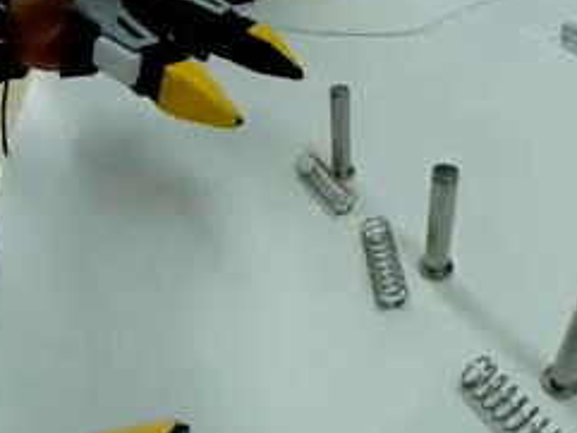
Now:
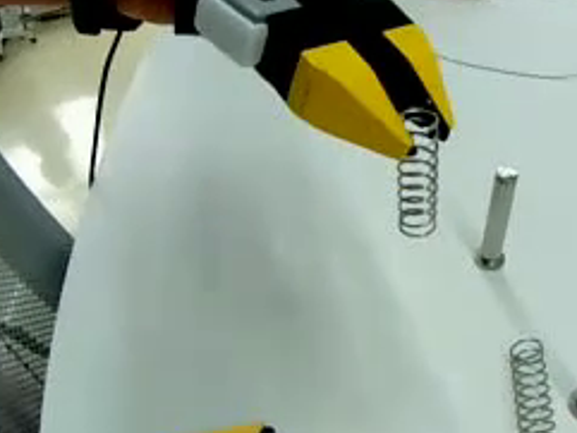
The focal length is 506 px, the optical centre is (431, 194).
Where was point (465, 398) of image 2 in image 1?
[327, 278]
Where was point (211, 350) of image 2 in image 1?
[111, 278]
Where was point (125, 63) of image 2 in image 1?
[14, 103]
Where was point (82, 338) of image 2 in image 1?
[4, 293]
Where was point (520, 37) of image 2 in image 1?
[374, 7]
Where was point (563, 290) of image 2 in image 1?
[410, 190]
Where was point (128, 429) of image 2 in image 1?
[47, 352]
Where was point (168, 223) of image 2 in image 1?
[68, 193]
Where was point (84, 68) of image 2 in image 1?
out of view
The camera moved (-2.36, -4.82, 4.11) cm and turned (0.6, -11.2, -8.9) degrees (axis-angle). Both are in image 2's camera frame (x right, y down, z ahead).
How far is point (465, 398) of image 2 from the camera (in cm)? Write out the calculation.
Match in image 1: (327, 278)
Lens distortion: too large to triangulate
Estimated depth: about 20.3 cm
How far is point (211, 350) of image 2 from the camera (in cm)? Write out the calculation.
Match in image 1: (111, 278)
Lens distortion: too large to triangulate
Estimated depth: about 20.9 cm
